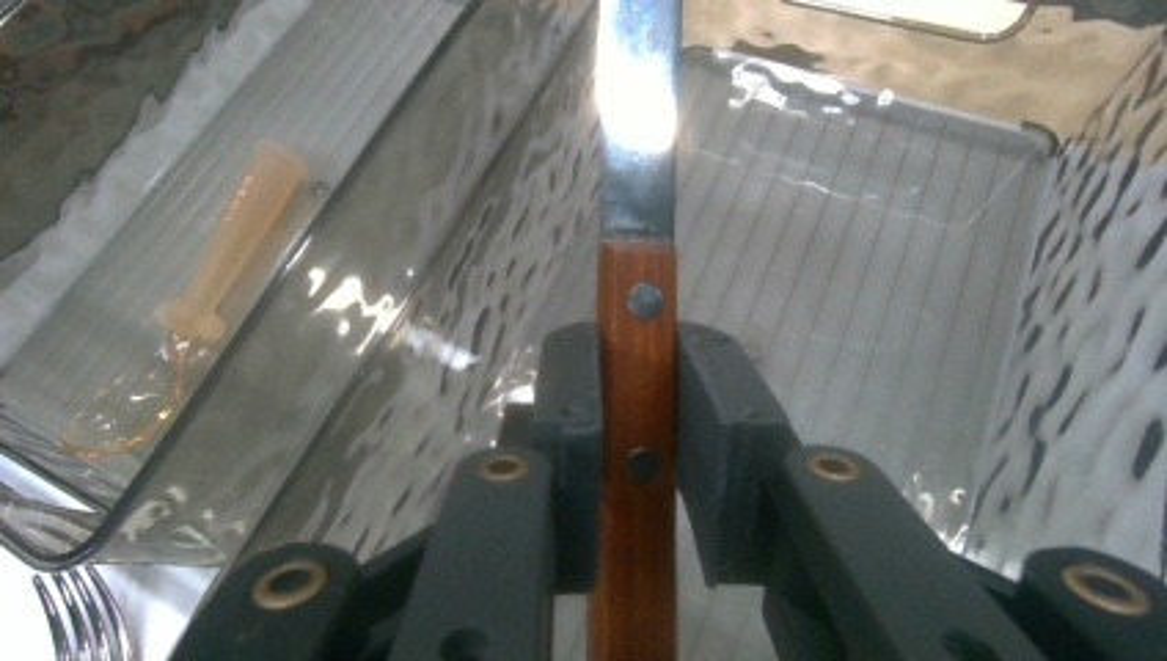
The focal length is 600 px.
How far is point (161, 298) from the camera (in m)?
0.234
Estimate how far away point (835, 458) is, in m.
0.069
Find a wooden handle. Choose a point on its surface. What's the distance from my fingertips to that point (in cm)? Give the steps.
Where the fingertips would meet: pixel (629, 365), depth ≈ 11.2 cm
Wooden handle: pixel (254, 210), depth ≈ 23.0 cm
Ahead = object depth − fingertip depth = 23.0 − 11.2 = 11.8 cm
Right of the fingertips ≈ -13.5 cm
Down from the fingertips ≈ -5.3 cm
Distance = √(ahead² + right² + down²) = √(11.8² + (-13.5)² + (-5.3)²) = 18.7 cm
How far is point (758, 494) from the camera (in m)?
0.071
